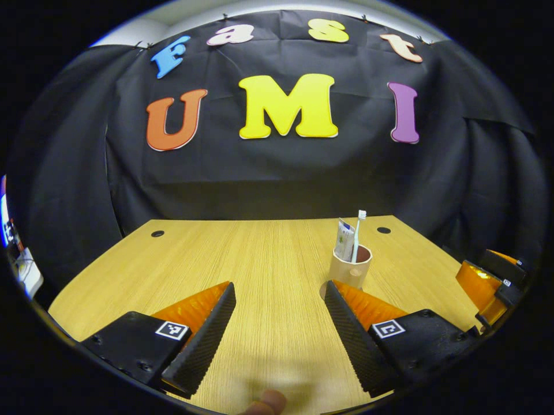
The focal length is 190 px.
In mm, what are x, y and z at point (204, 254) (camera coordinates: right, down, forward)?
(-193, 140, 448)

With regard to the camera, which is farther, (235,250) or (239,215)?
(239,215)

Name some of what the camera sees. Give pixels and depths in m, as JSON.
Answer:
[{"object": "desktop", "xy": [261, 253], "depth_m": 0.454}]

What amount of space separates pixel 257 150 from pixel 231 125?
13.9cm

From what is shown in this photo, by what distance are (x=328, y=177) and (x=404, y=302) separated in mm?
461

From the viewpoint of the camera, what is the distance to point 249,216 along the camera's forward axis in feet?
2.054

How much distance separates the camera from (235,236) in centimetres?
53.9

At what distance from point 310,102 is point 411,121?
1.265ft

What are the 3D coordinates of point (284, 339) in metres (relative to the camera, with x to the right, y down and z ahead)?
(0.011, 0.234, 0.218)

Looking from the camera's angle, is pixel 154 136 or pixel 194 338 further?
pixel 154 136

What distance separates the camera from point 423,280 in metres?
0.291

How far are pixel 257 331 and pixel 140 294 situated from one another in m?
0.272

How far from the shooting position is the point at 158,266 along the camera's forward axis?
0.385 m

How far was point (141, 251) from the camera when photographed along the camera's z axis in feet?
1.426

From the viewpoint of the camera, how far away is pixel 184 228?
589mm

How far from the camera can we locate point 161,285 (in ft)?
1.046

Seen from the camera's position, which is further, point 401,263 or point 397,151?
point 397,151

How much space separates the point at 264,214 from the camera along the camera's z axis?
62.2 centimetres
